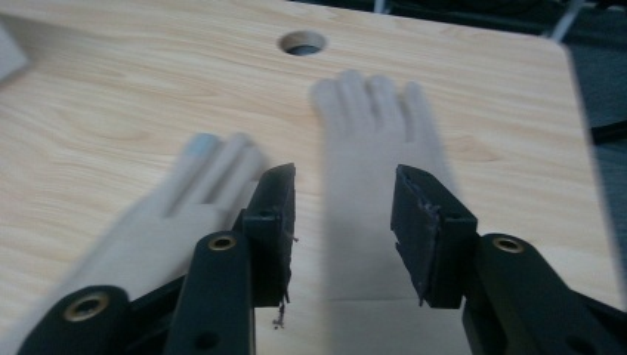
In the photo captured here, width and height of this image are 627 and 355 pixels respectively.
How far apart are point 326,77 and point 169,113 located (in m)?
0.139

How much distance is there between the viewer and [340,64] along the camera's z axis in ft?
1.000

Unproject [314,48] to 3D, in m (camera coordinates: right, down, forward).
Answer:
(0.001, -0.130, 0.324)

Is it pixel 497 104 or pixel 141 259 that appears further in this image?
pixel 497 104

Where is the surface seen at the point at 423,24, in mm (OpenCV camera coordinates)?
(121, -167, 349)

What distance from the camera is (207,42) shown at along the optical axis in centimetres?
33.4

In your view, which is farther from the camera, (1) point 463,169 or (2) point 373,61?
(2) point 373,61

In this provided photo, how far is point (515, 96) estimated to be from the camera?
0.885ft

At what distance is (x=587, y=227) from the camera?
7.60 inches

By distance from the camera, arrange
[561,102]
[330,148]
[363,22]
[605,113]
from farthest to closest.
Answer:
[605,113] → [363,22] → [561,102] → [330,148]

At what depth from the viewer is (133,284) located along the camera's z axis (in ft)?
0.550

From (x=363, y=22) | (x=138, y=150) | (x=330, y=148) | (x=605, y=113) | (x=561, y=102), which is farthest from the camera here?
(x=605, y=113)

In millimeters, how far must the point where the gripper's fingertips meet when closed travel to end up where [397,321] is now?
78

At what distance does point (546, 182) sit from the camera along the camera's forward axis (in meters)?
0.214

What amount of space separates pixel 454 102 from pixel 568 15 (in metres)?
1.497

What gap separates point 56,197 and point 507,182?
0.996ft

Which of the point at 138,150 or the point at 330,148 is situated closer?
the point at 330,148

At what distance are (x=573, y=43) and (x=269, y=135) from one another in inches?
70.75

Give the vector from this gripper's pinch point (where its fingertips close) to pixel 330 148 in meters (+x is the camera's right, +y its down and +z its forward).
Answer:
(0.003, -0.026, 0.106)

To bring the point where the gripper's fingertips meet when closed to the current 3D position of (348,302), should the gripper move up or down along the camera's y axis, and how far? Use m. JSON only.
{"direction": "down", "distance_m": 0.055}

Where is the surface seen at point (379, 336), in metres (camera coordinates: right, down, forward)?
(0.031, 0.073, 0.147)

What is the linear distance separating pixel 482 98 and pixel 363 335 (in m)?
0.220

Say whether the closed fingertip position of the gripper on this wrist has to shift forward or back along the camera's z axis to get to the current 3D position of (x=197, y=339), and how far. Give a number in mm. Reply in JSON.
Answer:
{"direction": "back", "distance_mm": 70}

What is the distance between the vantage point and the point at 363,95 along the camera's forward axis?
0.249 meters

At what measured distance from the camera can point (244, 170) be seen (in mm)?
217

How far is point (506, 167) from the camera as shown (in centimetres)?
22.3

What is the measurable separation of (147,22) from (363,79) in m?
0.260
